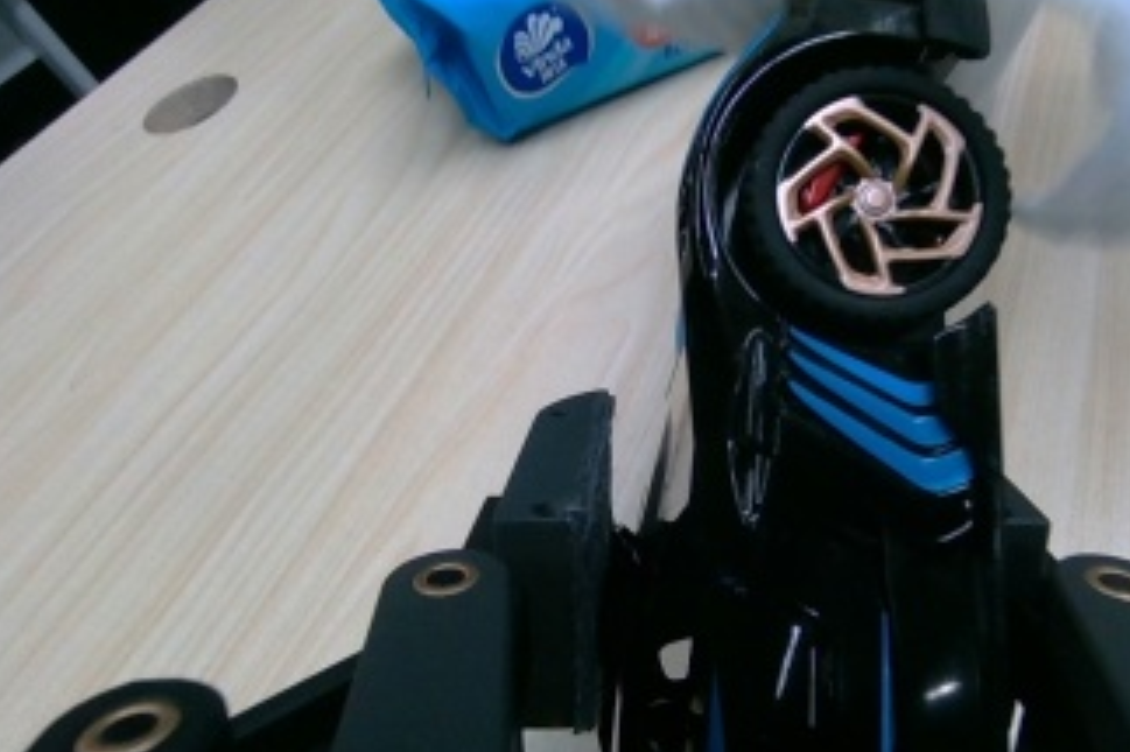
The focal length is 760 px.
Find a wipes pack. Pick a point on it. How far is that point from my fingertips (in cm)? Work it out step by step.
Where the fingertips would meet: pixel (732, 452), depth ≈ 11.4 cm
Wipes pack: pixel (526, 54), depth ≈ 26.6 cm
Ahead = object depth − fingertip depth = 26.6 − 11.4 = 15.2 cm
Right of the fingertips ≈ -5.9 cm
Down from the fingertips ≈ -13.0 cm
Distance = √(ahead² + right² + down²) = √(15.2² + (-5.9)² + (-13.0)²) = 20.9 cm
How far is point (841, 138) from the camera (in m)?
0.084
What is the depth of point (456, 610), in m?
0.066
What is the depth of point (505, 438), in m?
0.214
